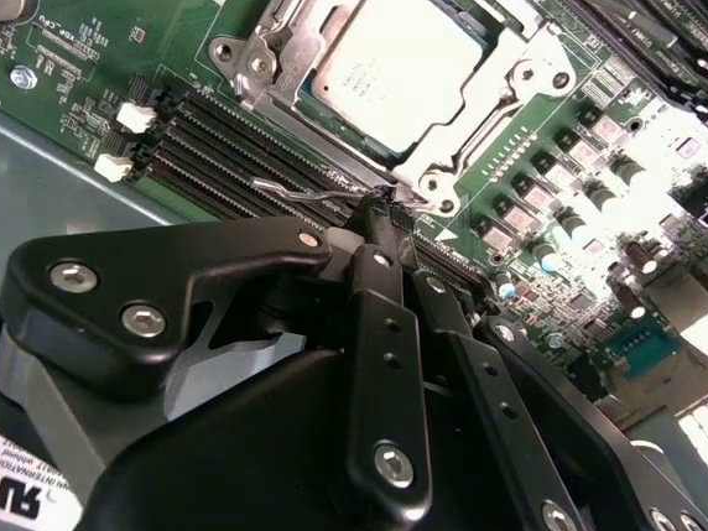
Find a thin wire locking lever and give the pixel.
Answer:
(298, 194)

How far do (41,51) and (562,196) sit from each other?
0.187 meters

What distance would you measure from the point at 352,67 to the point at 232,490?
0.127 metres

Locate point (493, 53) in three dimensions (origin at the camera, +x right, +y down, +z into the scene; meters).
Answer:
(0.042, -0.065, 0.148)

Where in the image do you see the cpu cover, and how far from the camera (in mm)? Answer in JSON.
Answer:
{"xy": [483, 125], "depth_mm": 161}

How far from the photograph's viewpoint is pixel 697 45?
14.8 centimetres

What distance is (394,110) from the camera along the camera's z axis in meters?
0.157

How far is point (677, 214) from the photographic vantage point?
0.606 ft

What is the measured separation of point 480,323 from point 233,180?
0.103 meters

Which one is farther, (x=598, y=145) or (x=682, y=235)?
(x=682, y=235)

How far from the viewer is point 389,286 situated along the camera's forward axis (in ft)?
0.369

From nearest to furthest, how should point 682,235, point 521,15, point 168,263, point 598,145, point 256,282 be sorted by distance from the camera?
point 168,263, point 256,282, point 521,15, point 598,145, point 682,235

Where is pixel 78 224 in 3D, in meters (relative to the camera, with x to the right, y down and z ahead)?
(-0.105, -0.016, 0.182)

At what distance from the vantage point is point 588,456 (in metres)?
0.093

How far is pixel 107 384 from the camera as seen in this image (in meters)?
0.068

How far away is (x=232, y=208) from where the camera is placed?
0.183m

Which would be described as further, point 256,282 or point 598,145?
point 598,145

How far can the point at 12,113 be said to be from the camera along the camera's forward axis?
0.167 metres

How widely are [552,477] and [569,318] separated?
0.501ft
